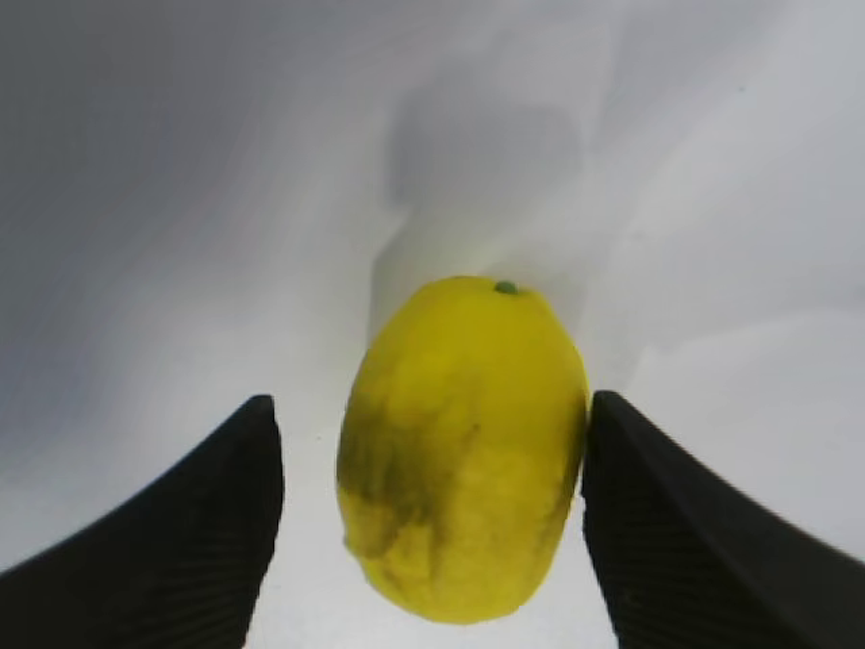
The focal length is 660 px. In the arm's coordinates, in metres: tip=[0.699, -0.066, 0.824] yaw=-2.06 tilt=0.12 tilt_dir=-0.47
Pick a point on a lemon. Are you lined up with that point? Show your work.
Lemon: pixel (460, 445)
Where the gripper would land: (429, 439)
Offset right in the picture ≈ 0.005 m
Offset up in the picture ≈ 0.008 m
Picture right, in the arm's axes = (cos(yaw), sin(yaw)) = (cos(-2.06), sin(-2.06)) = (-0.470, -0.883)
Picture up, in the arm's axes = (-sin(yaw), cos(yaw)) = (0.883, -0.470)
Move = offset right × picture right + offset up × picture up = 0.005 × (-0.470, -0.883) + 0.008 × (0.883, -0.470) = (0.005, -0.008) m
Target = tip + move = (0.699, -0.066) + (0.005, -0.008) = (0.704, -0.074) m
Distance to move = √(0.005² + (-0.008)²) = 0.009 m
Lined up (within 0.02 m)? 0.009 < 0.02, so yes
